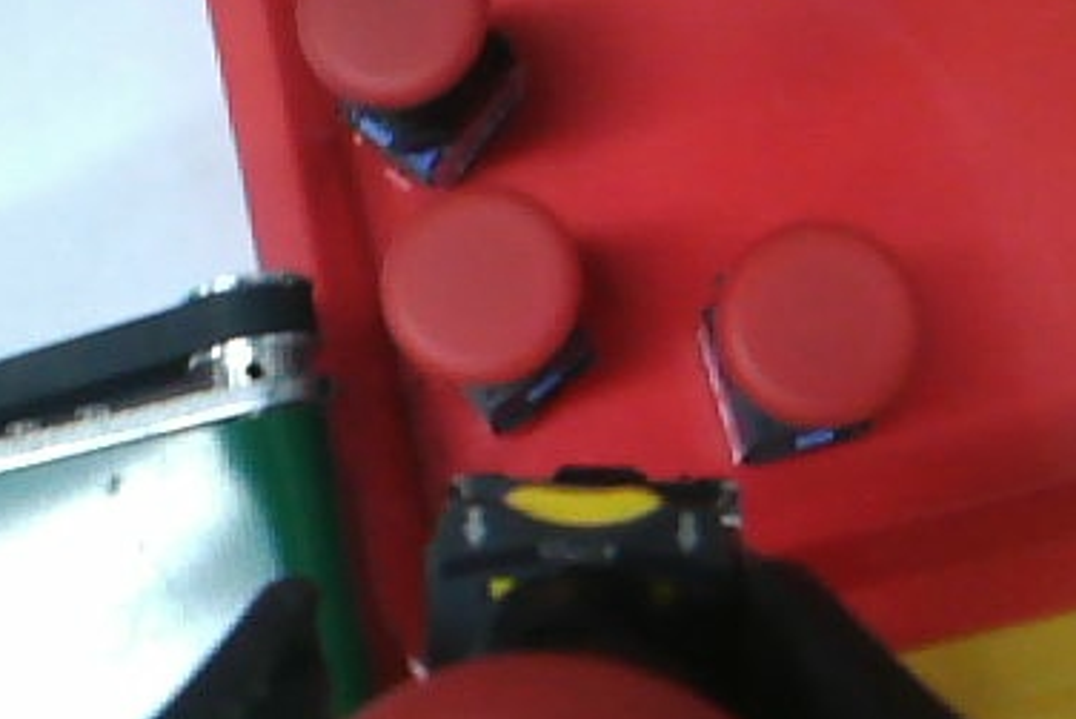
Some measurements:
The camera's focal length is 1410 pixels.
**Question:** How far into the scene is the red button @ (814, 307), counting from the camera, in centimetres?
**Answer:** 26.0 cm

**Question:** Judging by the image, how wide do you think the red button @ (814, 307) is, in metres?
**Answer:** 0.036 m

